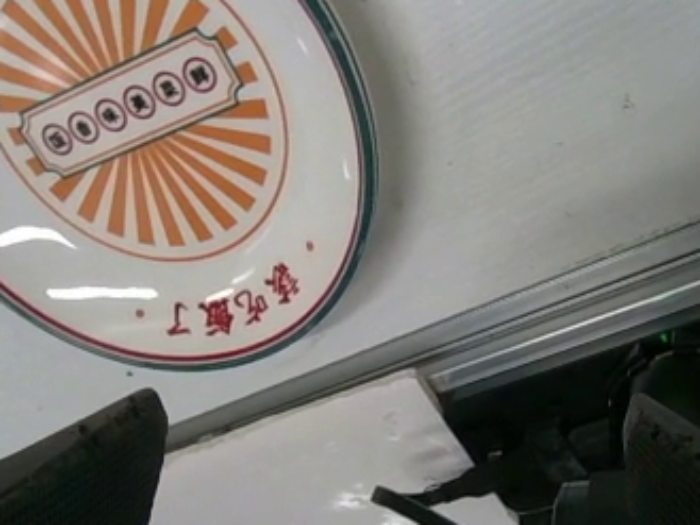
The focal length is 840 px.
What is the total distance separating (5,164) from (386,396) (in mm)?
184

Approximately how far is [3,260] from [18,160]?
1.78 inches

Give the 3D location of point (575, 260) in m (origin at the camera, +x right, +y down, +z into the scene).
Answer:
(0.085, -0.001, 0.309)

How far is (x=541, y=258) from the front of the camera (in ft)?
1.026

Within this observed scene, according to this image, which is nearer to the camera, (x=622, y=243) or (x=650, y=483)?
(x=650, y=483)

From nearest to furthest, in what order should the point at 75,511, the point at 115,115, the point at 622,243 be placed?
the point at 75,511
the point at 622,243
the point at 115,115

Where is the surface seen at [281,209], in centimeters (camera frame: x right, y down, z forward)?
(-2.5, -2.0, 32.3)

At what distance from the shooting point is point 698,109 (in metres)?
0.268

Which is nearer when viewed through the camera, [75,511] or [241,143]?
[75,511]

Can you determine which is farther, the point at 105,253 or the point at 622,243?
the point at 105,253

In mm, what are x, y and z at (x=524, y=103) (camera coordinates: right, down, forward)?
(60, -54, 285)

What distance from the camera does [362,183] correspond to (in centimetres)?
28.9

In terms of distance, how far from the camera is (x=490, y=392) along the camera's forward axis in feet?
1.137

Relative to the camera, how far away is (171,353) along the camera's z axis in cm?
36.1

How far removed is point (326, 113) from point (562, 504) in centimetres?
14.9

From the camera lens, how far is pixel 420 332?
347 mm

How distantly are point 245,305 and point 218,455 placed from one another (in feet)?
0.349

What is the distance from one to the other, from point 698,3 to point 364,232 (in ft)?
0.429

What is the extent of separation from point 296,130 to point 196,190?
0.052 m

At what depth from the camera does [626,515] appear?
213 mm

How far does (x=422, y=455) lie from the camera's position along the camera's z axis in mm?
373

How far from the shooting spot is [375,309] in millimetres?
347

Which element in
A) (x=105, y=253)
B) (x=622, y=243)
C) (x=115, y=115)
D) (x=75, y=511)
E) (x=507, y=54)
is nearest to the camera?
(x=75, y=511)
